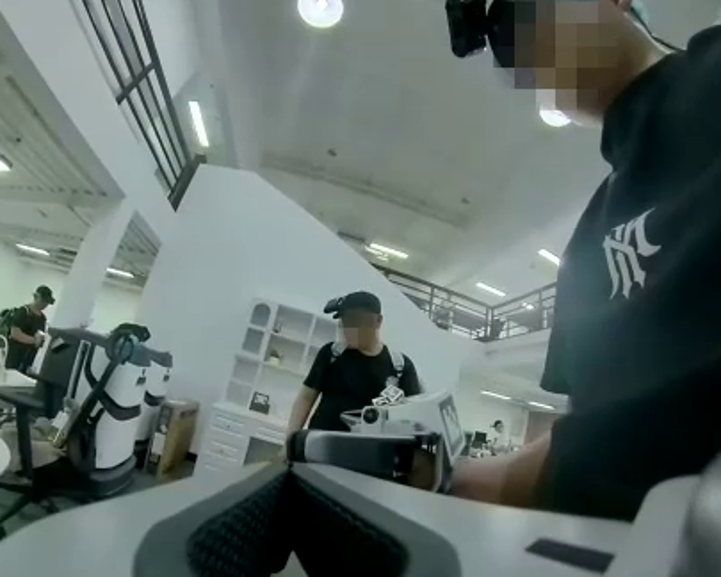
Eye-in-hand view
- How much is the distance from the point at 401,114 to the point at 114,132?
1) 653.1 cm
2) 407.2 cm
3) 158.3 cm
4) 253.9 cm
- 2
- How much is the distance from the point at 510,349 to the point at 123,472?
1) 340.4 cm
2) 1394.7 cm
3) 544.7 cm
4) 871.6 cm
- 3
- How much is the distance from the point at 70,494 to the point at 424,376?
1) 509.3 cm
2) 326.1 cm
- 2
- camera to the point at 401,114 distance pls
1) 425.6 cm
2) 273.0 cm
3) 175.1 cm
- 1
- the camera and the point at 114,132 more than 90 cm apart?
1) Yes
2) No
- 1
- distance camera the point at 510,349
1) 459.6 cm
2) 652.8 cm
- 1
